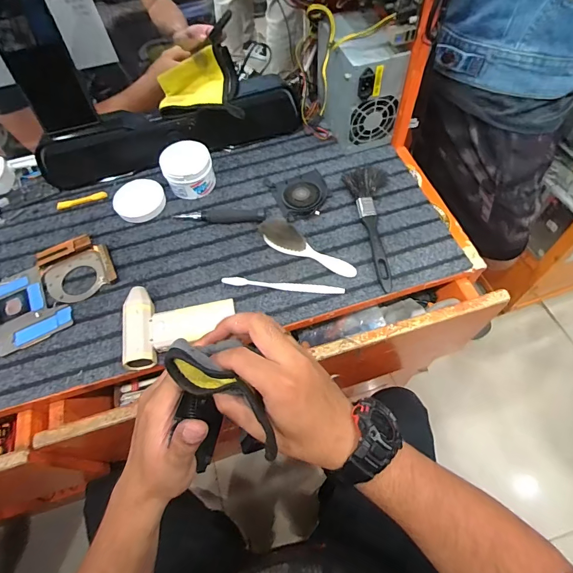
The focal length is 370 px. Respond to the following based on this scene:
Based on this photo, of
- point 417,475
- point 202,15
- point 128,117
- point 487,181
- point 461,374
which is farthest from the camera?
point 202,15

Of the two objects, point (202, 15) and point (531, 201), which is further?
point (202, 15)

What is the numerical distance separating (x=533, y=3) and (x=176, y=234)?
1.908ft

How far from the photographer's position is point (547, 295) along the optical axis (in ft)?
4.234

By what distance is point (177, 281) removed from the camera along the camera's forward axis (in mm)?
524

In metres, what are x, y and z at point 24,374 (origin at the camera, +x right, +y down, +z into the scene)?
(-0.331, 0.112, 0.467)

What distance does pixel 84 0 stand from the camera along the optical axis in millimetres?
505

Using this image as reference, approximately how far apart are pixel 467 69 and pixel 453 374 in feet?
2.864

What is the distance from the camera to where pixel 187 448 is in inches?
10.20

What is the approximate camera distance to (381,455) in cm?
28.7

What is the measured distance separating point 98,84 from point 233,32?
1481 mm

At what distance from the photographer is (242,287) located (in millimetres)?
506

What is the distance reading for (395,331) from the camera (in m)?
0.469

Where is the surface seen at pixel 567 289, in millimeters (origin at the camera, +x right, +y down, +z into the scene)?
(977, 9, 1284)

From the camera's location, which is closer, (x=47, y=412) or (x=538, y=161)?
(x=47, y=412)

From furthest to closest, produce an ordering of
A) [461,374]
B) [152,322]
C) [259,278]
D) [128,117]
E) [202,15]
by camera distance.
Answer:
[202,15] > [461,374] > [128,117] > [259,278] > [152,322]

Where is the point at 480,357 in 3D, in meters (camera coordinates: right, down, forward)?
(0.621, 0.226, 1.180)

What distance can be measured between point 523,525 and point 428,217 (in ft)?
1.269

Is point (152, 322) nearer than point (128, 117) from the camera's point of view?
Yes

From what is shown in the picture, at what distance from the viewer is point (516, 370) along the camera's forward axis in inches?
45.98

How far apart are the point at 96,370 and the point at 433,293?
499mm

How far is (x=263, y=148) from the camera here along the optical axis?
65.1cm

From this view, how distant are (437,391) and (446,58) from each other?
35.26 inches
